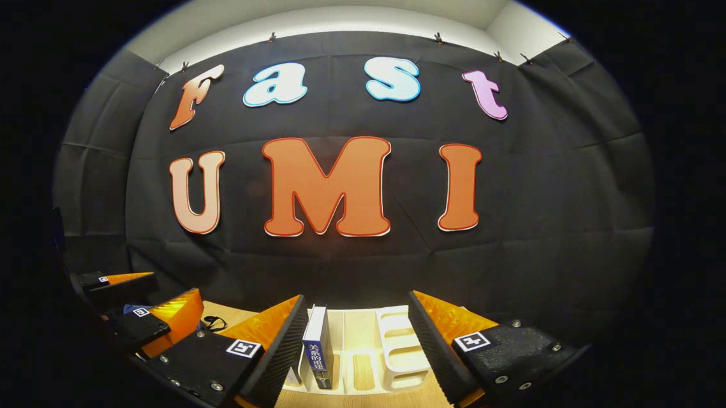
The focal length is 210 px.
the blue-and-white book at <318, 347> camera range (centimetres)	25.8
the surface at <501, 302> vs the surface at <272, 123> nearer camera	surface at <272, 123>
nearer to lens (the surface at <348, 108> / the surface at <349, 348>)	surface at <349, 348>
spatial distance the blue-and-white book at <318, 347> to the surface at <348, 108> (centimetres)	66.7
sensor-to-surface at <398, 191> distance (centimetres)	55.9
distance the surface at <311, 159> to the surface at <501, 302> (centimetres)	98.4
depth reading for the surface at <263, 123> (centimetres)	52.4
